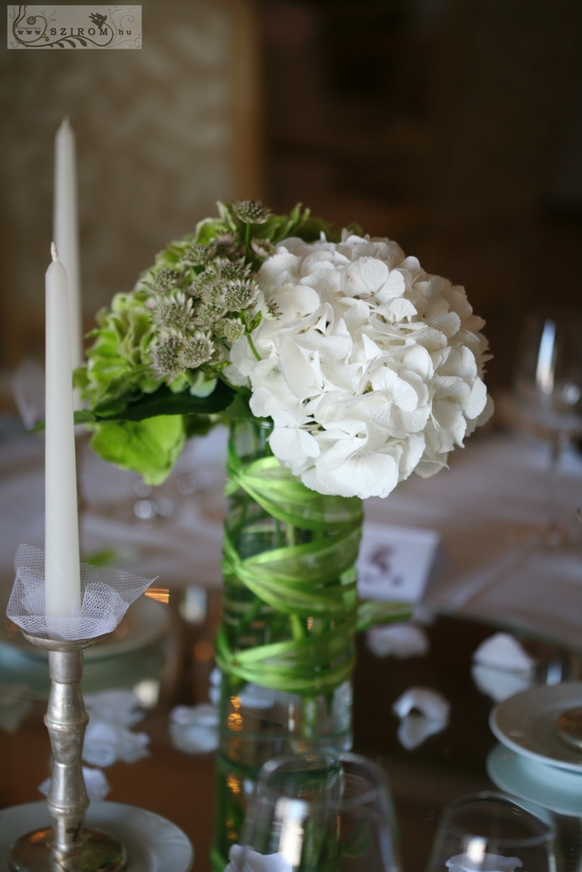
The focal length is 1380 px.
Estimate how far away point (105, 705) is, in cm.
99.8
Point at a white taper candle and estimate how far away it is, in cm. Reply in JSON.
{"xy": [60, 458], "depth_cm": 75.1}
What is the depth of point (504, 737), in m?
0.952
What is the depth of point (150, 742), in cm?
95.4
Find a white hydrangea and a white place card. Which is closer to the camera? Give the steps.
White hydrangea: at (362, 364), depth ≈ 81.4 cm
White place card: at (395, 561), depth ≈ 127.4 cm
Comparison: 81.4 < 127.4
Closer to the camera: white hydrangea
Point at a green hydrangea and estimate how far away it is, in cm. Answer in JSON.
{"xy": [181, 336], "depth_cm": 83.2}
